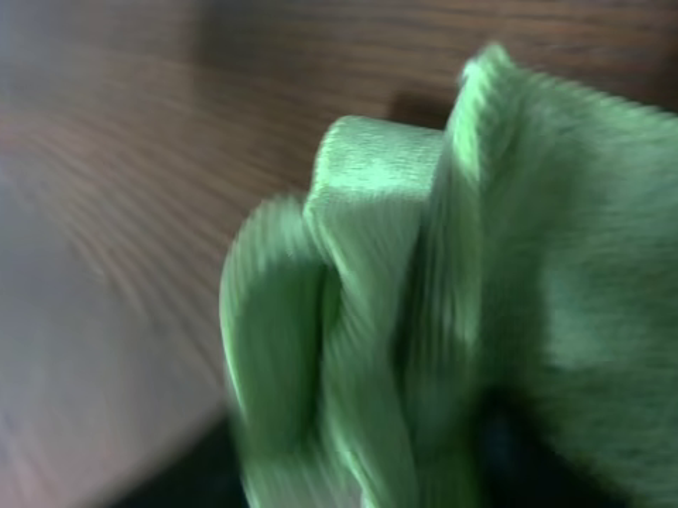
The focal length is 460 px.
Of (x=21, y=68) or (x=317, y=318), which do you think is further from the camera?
(x=21, y=68)

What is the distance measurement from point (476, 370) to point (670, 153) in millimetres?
60

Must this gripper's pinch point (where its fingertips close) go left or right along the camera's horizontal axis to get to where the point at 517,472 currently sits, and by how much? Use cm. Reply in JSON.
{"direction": "right", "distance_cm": 2.4}

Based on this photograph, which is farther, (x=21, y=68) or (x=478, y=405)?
(x=21, y=68)

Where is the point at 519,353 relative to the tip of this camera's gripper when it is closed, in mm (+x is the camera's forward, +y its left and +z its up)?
(7, -35, 12)

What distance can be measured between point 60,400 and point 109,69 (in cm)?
24.0

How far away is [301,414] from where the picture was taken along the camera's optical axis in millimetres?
94

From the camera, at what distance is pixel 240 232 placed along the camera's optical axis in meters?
0.205

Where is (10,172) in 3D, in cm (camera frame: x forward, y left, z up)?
(45.1, 30.9, 7.7)

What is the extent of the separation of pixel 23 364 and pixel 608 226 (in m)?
0.470

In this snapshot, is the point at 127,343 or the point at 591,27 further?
the point at 127,343

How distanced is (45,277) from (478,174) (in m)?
0.385

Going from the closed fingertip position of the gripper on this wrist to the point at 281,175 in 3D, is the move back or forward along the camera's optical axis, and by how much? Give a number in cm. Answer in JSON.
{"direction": "forward", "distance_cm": 9.3}

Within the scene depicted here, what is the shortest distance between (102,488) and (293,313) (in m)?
0.283

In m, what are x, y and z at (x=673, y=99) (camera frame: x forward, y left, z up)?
(0.098, -0.076, 0.035)

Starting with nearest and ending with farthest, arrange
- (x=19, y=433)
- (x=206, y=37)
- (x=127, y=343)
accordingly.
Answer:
(x=206, y=37)
(x=127, y=343)
(x=19, y=433)

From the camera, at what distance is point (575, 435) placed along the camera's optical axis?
0.097 m

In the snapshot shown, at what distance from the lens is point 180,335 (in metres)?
0.239

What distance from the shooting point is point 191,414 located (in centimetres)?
23.0

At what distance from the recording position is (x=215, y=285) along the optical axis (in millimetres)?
218

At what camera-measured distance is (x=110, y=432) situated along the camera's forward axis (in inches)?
11.50

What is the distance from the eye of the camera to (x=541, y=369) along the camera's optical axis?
0.099 meters

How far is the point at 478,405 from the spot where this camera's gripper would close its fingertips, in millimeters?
23

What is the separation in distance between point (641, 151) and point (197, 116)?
0.200m

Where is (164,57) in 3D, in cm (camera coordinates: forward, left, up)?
(25.6, 9.5, 10.8)

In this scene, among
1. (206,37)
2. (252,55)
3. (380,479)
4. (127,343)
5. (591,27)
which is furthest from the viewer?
(127,343)

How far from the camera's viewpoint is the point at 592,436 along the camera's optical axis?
0.095 m
